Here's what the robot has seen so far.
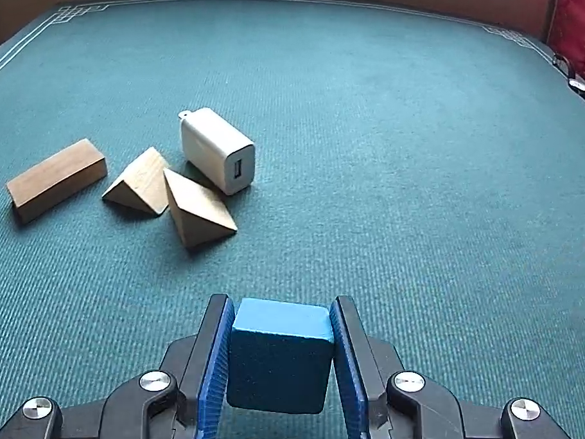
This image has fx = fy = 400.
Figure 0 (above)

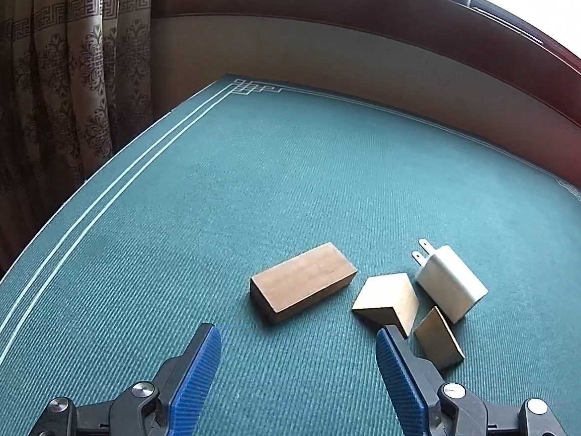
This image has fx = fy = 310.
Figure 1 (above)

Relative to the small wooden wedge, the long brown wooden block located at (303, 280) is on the left in the image.
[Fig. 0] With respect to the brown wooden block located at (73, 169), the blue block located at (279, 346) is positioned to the right in the frame.
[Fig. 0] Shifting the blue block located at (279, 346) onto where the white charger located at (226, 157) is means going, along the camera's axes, 1.0 inches to the left, 2.5 inches up and 3.5 inches forward.
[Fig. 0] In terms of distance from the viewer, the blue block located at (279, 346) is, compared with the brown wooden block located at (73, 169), closer.
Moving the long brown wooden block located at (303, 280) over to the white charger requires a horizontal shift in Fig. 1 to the right.
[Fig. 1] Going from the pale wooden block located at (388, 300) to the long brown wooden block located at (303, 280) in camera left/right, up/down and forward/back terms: 1.9 inches to the left, 0.5 inches up and 0.2 inches forward.
